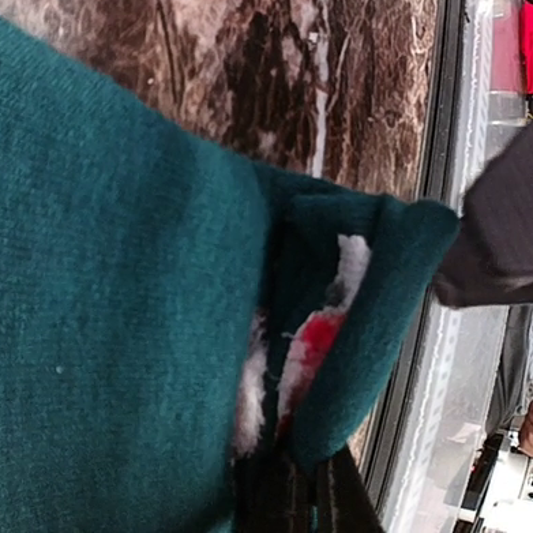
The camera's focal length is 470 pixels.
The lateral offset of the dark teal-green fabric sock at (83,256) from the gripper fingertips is 3 cm left.
